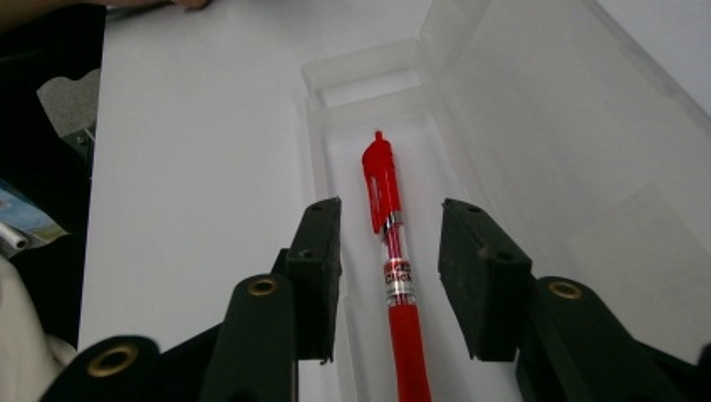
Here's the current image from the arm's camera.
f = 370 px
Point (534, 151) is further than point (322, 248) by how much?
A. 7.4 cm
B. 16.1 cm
A

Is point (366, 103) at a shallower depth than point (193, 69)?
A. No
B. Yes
B

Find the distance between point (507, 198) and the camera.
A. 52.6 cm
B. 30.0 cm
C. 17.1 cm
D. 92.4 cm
C

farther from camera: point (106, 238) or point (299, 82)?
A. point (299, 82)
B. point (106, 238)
A

